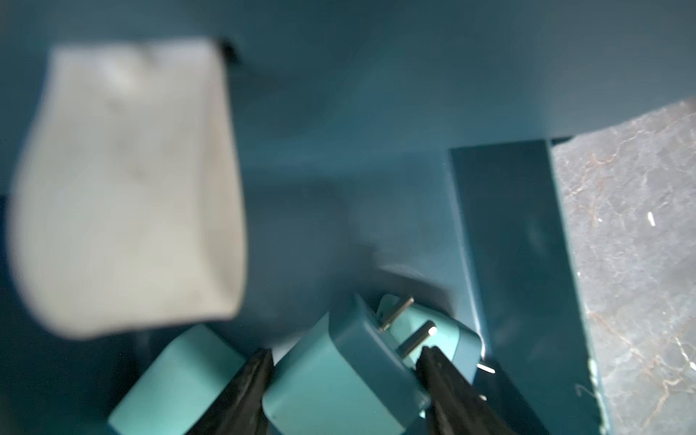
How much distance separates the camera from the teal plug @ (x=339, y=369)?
75 mm
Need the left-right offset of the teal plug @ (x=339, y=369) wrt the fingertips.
2 mm to the left
